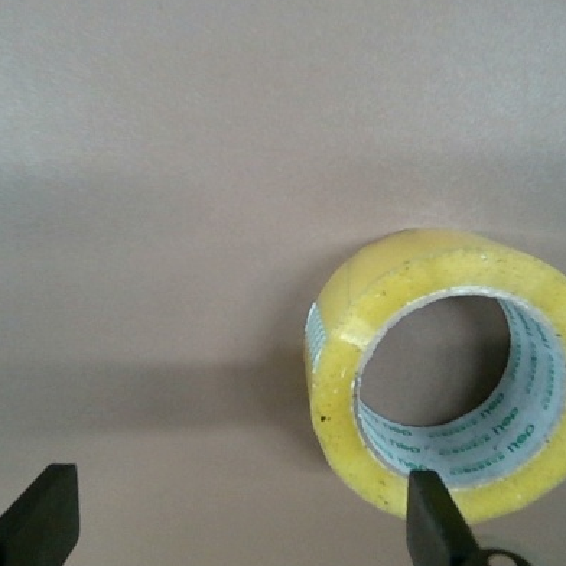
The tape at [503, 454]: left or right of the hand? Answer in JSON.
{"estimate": "right"}
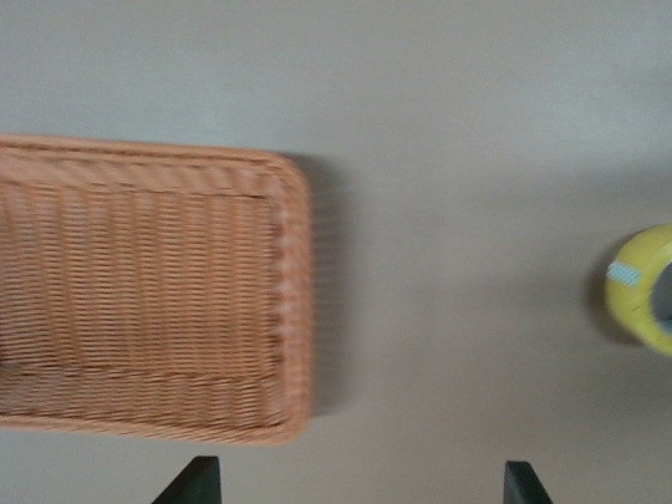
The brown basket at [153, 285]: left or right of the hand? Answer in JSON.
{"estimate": "left"}
